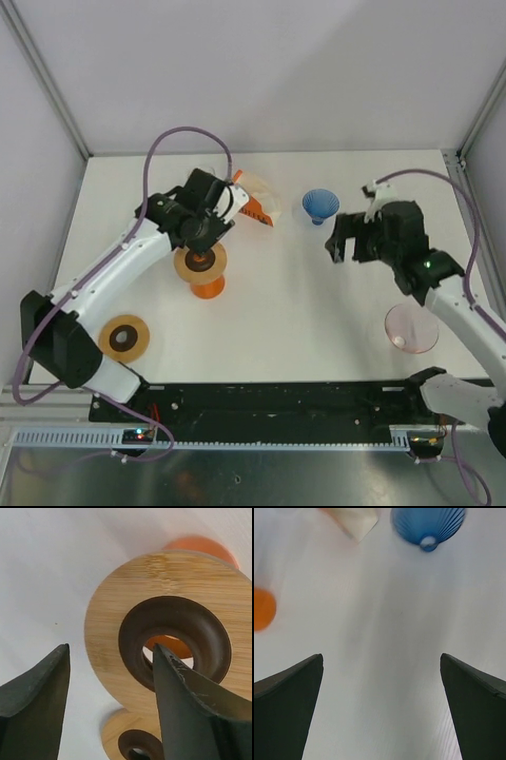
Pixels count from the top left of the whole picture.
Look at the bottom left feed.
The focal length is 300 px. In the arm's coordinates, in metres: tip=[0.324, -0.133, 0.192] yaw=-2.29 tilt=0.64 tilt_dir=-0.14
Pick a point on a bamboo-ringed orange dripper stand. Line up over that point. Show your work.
Bamboo-ringed orange dripper stand: at (183, 630)
Where the gripper would land: (135, 622)
Gap right in the image ≈ 0.029 m
Gap up in the image ≈ 0.002 m
Image right, in the arm's axes = (cos(yaw), sin(yaw)) = (cos(-2.29), sin(-2.29)) = (-0.659, -0.752)
Image up, in the arm's axes = (-sin(yaw), cos(yaw)) = (0.752, -0.659)
Move = gap right · image right + gap up · image up = 0.029 · (-0.659, -0.752) + 0.002 · (0.752, -0.659) = (-0.018, -0.023) m
Target = tip + move = (0.324, -0.133) + (-0.018, -0.023) = (0.306, -0.156) m
Distance to move = √((-0.018)² + (-0.023)²) = 0.029 m
Lined up already (within 0.02 m)? 0.029 ≥ 0.02, so no
